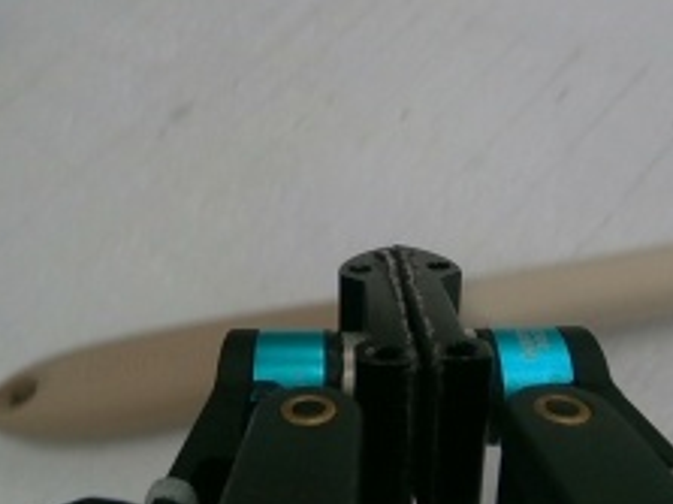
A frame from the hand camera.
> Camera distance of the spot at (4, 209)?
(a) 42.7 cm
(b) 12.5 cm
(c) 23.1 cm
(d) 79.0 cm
c
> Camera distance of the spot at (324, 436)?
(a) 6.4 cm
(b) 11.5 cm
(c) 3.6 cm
a
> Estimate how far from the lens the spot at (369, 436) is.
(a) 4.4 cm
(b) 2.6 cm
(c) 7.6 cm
c
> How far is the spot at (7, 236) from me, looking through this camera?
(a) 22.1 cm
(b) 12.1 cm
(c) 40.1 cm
a
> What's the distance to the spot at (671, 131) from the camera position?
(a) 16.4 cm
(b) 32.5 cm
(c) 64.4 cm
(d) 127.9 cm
a
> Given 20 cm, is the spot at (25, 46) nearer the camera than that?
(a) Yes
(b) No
b
